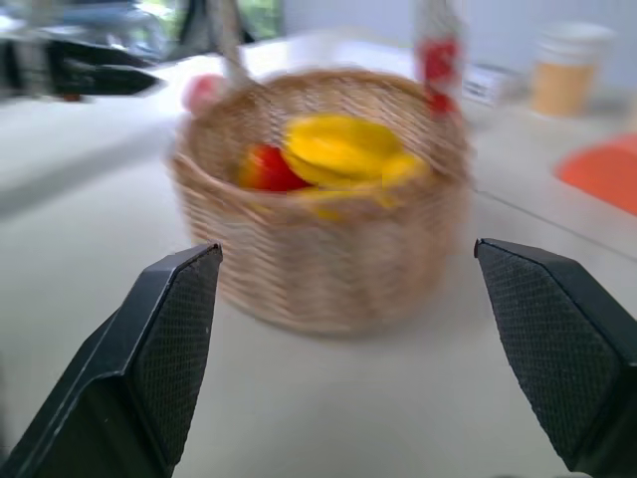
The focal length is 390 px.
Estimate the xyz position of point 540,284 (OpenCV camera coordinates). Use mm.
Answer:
(43, 9, 74)

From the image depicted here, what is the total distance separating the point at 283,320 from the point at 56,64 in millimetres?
323

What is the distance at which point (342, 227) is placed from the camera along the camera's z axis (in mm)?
185

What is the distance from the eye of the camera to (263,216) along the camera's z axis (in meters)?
0.19

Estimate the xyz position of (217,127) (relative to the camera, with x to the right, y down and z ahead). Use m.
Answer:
(-0.073, -0.085, 0.301)

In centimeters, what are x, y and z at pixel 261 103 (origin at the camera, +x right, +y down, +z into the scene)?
(-4.3, -11.1, 32.3)

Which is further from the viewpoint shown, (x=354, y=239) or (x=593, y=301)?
(x=354, y=239)

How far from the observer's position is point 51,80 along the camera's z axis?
35.8 centimetres

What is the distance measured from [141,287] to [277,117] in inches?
11.31

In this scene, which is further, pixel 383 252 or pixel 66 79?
pixel 66 79

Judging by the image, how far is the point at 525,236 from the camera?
0.30 metres

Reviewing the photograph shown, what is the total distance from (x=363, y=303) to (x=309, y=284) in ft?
0.11

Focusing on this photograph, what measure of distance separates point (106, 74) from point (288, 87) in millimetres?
192

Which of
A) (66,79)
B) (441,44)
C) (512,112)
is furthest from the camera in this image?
(512,112)

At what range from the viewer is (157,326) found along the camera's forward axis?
64 millimetres

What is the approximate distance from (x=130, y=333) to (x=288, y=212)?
12.5cm

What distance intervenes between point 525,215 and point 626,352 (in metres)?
0.30

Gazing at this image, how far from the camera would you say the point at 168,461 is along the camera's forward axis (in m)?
0.07

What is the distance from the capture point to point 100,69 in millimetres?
375

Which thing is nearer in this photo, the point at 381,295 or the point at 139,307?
the point at 139,307

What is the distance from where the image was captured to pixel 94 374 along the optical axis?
2.20 inches

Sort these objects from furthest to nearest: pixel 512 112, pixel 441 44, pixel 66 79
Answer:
pixel 512 112 → pixel 66 79 → pixel 441 44

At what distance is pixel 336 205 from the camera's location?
0.18 m
